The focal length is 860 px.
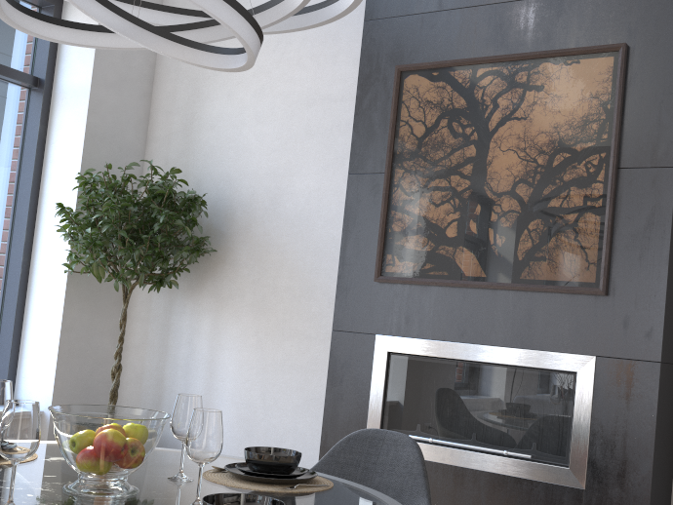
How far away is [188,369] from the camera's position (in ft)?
16.1

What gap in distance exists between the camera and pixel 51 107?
520 cm

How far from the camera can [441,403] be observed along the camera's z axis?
3632mm

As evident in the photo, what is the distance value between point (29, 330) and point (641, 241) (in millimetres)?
3471

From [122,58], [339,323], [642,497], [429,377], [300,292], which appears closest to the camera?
[642,497]

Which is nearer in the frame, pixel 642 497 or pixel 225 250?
pixel 642 497

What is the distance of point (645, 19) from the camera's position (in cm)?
334

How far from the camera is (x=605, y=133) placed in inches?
132

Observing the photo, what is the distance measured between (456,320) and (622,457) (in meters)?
0.88

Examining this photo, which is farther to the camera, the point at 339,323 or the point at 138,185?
the point at 138,185

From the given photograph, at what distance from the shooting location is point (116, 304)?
5.21 meters

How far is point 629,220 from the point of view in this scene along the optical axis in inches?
128

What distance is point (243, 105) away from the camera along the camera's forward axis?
4947mm

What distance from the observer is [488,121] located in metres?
3.66

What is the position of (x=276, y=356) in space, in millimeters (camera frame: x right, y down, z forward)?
(-315, 548, 4569)

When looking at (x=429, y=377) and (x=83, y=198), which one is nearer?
(x=429, y=377)

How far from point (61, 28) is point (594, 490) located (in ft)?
7.92

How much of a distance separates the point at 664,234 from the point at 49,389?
3.40 m

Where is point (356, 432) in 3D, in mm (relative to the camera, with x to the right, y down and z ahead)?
(67, 600, 2865)

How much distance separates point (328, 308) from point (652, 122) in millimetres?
1872

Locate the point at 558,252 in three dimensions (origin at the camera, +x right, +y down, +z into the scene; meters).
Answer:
(0.88, 0.00, 3.40)

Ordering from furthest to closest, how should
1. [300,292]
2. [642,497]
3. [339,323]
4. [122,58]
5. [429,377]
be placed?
[122,58] → [300,292] → [339,323] → [429,377] → [642,497]

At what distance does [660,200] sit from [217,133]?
268cm
